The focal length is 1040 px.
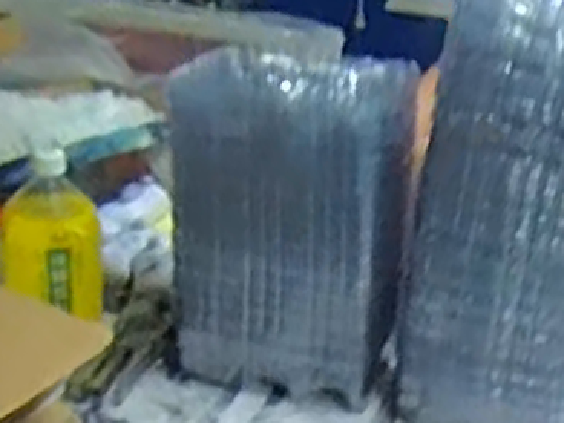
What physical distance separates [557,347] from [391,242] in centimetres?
16.5

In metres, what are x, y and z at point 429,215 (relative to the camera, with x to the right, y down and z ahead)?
(0.126, 0.003, 0.889)

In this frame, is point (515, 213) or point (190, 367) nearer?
point (515, 213)

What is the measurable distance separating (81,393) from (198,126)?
28.9 cm

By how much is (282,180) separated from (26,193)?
27.5 cm

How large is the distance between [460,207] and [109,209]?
617 millimetres

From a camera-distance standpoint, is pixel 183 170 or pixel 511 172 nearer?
pixel 511 172

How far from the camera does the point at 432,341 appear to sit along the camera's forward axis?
915 millimetres

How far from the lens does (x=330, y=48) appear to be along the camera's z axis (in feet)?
5.818

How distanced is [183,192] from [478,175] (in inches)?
10.66

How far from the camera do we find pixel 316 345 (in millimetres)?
966

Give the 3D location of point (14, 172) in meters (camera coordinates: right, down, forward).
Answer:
(-0.298, -0.043, 1.163)

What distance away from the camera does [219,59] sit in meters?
0.969

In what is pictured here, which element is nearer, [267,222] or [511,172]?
[511,172]

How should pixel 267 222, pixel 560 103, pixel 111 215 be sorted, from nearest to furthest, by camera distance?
pixel 560 103
pixel 267 222
pixel 111 215

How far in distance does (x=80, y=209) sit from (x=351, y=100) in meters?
0.302

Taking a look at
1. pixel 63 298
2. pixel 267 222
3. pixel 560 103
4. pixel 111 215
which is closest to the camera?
pixel 560 103

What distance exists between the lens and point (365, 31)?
2278 mm

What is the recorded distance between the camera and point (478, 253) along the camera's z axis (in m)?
0.864

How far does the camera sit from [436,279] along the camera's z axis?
2.935 feet

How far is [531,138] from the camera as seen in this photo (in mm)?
820

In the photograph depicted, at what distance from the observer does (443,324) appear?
901 millimetres

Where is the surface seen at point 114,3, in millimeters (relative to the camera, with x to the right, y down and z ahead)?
(-307, -380, 1914)
